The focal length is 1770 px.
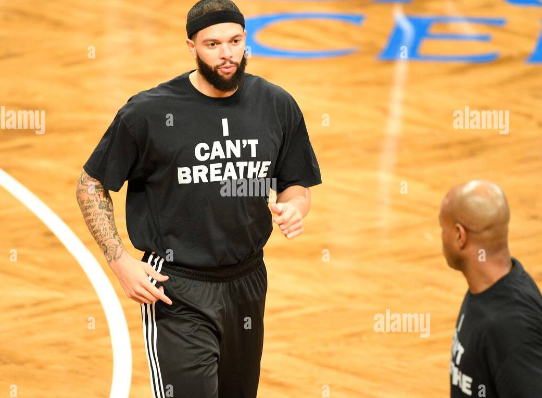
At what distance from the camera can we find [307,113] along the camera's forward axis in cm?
1485

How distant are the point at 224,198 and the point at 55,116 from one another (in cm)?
788

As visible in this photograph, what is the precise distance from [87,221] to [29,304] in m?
4.09

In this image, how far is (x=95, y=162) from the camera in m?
7.28

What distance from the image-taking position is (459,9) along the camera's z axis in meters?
18.0

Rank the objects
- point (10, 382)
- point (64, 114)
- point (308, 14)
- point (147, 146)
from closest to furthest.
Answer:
point (147, 146) < point (10, 382) < point (64, 114) < point (308, 14)

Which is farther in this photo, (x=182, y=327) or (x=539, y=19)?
(x=539, y=19)

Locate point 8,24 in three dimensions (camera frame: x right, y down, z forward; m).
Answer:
(-2.59, -1.72, 17.45)

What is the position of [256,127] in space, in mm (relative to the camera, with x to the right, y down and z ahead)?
(-61, -298, 7389)

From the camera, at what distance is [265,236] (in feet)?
25.1

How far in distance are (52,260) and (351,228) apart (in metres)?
2.18

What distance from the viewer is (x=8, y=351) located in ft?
34.8

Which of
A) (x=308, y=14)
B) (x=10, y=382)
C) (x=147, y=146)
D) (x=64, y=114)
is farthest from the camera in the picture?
(x=308, y=14)

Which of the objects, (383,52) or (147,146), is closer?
(147,146)

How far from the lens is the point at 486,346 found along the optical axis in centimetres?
535

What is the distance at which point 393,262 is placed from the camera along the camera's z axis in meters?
12.1

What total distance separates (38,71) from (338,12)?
3.40 metres

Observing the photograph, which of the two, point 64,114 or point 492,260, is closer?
point 492,260

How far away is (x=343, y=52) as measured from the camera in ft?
54.2

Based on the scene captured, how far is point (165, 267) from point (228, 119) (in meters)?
0.67

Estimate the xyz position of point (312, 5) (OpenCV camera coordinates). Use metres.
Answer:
(0.42, -1.96, 18.08)

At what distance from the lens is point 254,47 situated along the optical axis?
16.5 metres

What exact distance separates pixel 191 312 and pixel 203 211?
421 millimetres
